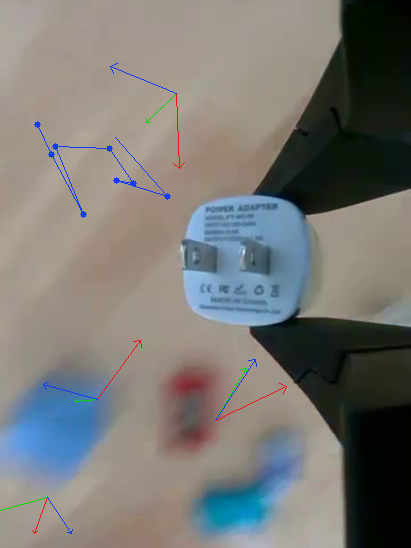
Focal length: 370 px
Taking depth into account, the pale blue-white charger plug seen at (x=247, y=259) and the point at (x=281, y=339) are 2.0 cm apart.
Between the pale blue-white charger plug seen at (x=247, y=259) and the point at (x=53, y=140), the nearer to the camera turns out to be the pale blue-white charger plug seen at (x=247, y=259).
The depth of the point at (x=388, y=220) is 24.4 cm.
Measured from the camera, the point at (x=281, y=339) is 8.2 cm away.
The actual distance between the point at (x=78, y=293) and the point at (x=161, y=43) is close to 16.8 cm.
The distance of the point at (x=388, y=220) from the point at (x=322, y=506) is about 25.6 cm.
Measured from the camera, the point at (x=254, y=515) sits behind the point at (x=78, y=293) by 4.0 cm.
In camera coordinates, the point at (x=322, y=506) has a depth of 32.1 cm.
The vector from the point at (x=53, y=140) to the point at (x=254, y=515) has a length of 33.2 cm.
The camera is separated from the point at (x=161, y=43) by 22.0 cm.
